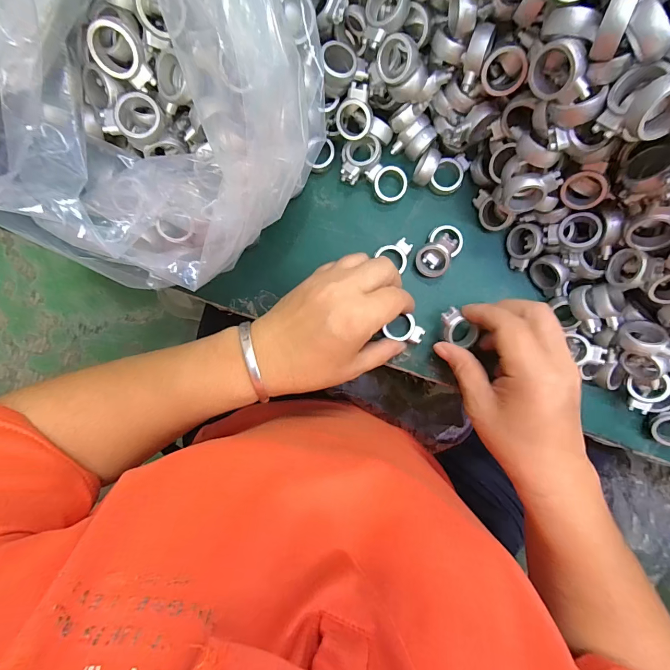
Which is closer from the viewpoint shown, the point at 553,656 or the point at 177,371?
the point at 553,656

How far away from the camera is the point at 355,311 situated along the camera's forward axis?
225 mm

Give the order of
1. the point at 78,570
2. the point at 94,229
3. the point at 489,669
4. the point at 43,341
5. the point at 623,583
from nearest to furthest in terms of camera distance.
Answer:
1. the point at 78,570
2. the point at 489,669
3. the point at 94,229
4. the point at 623,583
5. the point at 43,341

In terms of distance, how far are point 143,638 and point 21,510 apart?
9.5 centimetres

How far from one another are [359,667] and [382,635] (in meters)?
0.018

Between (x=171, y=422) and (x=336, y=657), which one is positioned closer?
(x=336, y=657)

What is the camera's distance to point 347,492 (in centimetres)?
21.6

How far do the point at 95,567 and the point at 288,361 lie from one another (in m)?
0.131

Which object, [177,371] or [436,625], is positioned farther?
[177,371]

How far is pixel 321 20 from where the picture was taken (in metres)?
0.231

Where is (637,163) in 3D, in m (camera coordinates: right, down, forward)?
(0.183, -0.104, 0.220)

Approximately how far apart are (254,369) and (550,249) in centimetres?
23.3

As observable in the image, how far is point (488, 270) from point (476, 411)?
118mm

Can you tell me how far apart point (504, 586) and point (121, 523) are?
0.195m

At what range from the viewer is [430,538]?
21.0 centimetres

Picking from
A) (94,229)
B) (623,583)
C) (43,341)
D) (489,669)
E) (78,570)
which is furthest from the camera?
(43,341)

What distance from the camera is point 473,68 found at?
22.4cm

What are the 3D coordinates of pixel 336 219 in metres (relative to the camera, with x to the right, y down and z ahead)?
(0.001, -0.094, 0.297)

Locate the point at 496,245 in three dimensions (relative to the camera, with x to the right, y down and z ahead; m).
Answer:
(0.129, -0.071, 0.290)

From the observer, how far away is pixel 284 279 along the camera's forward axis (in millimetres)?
302

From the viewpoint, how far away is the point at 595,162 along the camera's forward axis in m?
0.222

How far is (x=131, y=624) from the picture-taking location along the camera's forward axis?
117mm

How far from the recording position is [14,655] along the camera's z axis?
0.326 feet
